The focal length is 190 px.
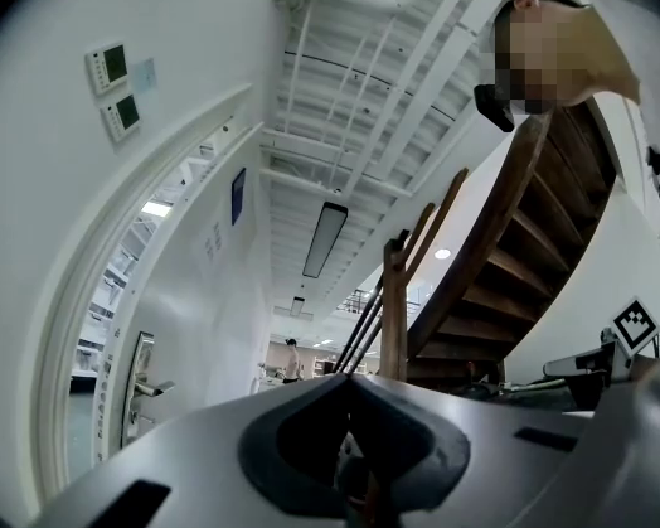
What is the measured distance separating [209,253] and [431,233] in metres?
1.317

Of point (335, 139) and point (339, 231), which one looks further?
point (339, 231)

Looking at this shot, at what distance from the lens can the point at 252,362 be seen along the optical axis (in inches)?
112.72

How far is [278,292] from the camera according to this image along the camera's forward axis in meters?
4.084

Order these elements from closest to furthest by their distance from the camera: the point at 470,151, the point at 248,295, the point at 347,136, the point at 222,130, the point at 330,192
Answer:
the point at 222,130
the point at 470,151
the point at 347,136
the point at 330,192
the point at 248,295

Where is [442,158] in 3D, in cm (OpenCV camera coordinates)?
(69.2, -68.3, 100.8)

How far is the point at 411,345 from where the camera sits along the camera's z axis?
1240 millimetres

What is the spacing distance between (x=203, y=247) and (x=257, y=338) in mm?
2893

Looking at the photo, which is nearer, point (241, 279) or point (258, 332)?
point (241, 279)

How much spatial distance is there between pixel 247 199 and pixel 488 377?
2747 millimetres

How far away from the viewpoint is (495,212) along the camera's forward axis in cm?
81.0

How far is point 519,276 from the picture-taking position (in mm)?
918

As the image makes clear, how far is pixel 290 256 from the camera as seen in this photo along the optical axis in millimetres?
2744

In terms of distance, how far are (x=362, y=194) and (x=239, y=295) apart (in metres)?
1.421

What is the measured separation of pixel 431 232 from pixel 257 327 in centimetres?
277.1

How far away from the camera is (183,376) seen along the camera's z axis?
1.995 ft

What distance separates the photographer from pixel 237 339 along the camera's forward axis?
1692mm

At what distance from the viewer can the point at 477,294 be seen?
1.037 meters

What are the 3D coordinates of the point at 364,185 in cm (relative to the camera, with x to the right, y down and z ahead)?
(29.7, -69.2, 160.5)

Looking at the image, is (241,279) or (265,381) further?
(265,381)

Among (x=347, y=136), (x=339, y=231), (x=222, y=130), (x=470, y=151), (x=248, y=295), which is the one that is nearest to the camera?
(x=222, y=130)

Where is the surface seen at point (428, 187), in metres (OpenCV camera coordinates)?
(0.689, -0.559, 1.208)

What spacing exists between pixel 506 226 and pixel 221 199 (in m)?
1.341
